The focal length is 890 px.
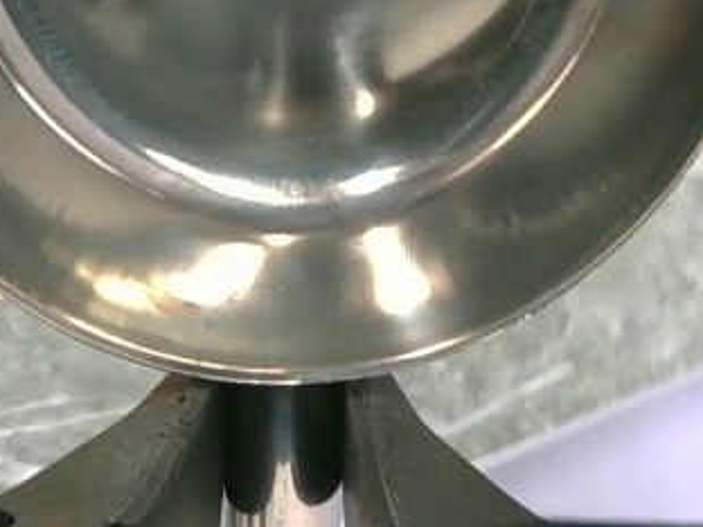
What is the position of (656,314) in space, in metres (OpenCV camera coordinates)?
(0.170, 0.028, 0.505)

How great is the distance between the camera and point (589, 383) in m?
0.519

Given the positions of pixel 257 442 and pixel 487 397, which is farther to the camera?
pixel 487 397

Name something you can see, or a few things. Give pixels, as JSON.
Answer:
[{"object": "scoop bowl", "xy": [280, 3]}]

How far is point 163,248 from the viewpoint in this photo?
0.360 feet

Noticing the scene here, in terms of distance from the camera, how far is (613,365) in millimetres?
517

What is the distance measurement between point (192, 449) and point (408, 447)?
2.2 cm

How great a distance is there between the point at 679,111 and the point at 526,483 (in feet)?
1.462

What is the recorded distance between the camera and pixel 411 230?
118 millimetres

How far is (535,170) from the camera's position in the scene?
0.383ft

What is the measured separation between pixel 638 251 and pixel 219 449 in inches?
16.57

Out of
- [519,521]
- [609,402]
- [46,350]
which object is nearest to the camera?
[519,521]

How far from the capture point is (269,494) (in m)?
0.112

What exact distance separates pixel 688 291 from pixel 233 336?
0.442 metres

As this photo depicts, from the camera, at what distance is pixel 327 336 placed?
0.371 ft

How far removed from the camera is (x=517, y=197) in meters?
0.117

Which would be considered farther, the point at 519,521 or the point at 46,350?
the point at 46,350

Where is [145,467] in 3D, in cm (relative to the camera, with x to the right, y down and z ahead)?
(-1.9, 1.9, 8.3)
